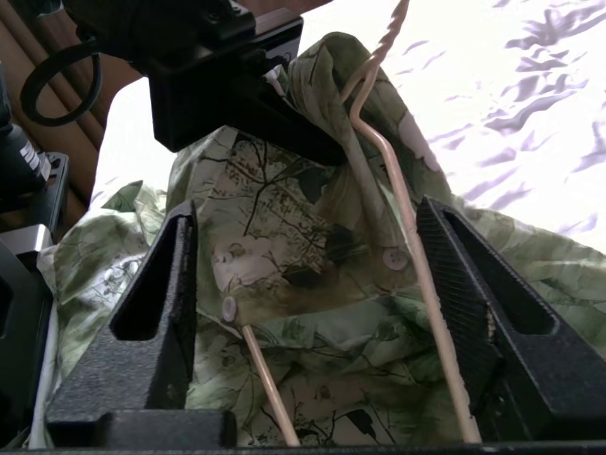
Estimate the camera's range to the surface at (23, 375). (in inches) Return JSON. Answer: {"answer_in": 15.4}
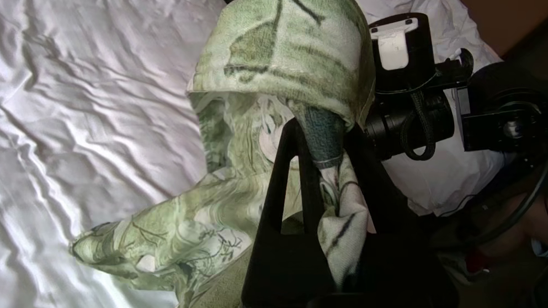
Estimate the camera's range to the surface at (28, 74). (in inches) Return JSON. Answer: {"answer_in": 22.8}
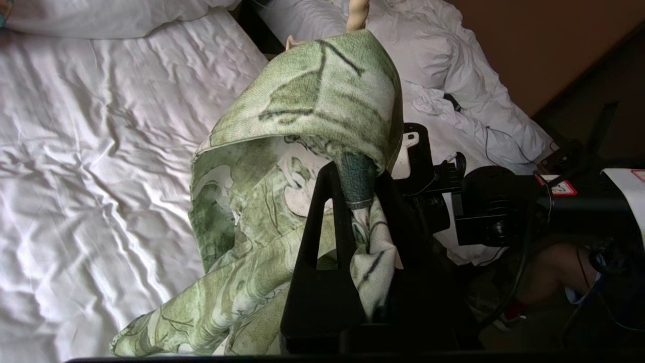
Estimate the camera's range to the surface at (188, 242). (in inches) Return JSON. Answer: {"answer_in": 21.3}
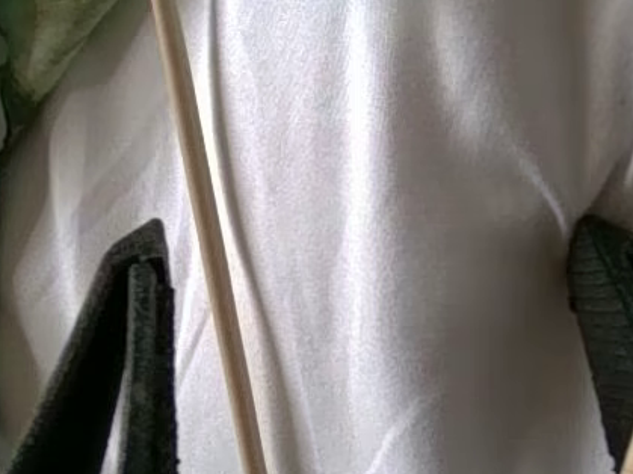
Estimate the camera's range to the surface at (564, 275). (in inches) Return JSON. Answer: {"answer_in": 4.5}
